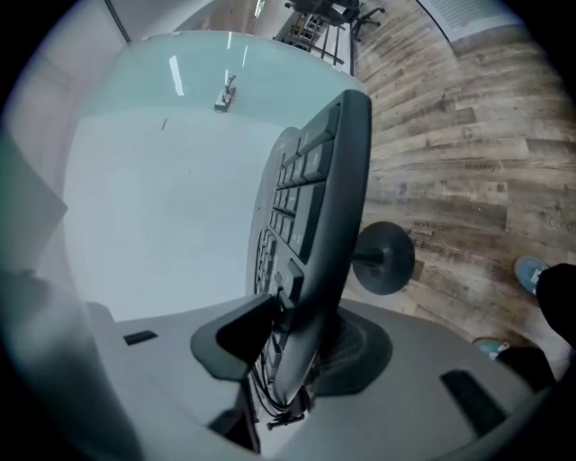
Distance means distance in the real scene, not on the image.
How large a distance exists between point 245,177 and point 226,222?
0.29m

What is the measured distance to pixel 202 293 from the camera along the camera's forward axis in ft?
2.65

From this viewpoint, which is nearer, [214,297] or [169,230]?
[169,230]

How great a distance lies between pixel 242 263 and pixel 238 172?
0.57 m

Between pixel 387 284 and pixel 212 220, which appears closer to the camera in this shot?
pixel 387 284

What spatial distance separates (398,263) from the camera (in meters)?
0.59

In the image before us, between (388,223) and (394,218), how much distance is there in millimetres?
49

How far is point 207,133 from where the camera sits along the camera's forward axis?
0.64 m

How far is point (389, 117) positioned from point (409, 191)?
587mm

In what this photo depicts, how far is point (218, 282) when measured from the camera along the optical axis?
0.83 metres

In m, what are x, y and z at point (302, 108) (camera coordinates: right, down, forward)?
(0.078, -0.778, 0.707)

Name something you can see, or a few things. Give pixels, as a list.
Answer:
- keyboard (323,189)

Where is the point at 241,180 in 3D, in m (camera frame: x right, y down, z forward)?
(-0.291, -0.288, 0.759)

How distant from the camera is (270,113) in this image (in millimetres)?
678

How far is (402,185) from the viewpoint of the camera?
0.63 m

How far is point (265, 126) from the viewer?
0.72 meters

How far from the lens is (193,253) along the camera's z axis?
74.9 cm

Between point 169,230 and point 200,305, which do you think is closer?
point 169,230
